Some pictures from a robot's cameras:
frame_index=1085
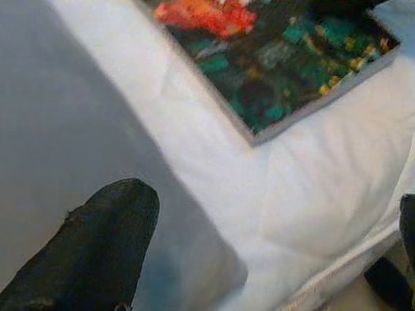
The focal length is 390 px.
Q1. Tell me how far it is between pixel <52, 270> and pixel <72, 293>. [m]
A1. Somewhere around 0.005 meters.

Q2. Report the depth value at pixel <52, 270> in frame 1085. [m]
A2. Roughly 0.065 meters from the viewpoint.

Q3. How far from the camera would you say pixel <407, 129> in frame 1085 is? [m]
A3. 0.319 meters from the camera.

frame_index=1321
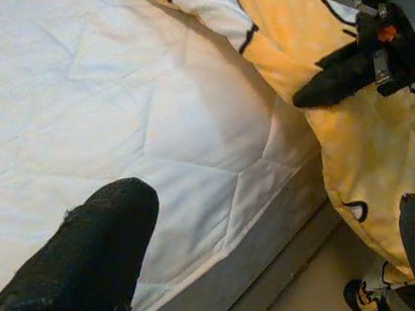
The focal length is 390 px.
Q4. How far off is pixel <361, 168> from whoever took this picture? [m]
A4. Its depth is about 0.377 meters.

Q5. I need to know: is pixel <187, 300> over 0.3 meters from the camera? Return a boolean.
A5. true

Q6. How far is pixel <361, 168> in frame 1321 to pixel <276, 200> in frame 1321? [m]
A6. Somewhere around 0.101 meters.

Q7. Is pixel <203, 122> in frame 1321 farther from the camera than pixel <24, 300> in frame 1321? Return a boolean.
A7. true

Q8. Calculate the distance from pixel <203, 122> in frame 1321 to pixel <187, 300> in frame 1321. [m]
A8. They're about 0.190 meters apart.

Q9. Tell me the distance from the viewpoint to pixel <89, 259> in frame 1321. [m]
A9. Maybe 0.069 meters.

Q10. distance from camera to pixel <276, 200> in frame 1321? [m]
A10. 0.432 meters.

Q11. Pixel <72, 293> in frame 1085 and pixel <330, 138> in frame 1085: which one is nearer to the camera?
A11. That would be pixel <72, 293> in frame 1085.

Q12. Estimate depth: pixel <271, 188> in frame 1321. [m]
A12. Its depth is about 0.405 meters.

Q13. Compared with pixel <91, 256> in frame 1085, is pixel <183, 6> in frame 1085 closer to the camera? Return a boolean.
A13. false

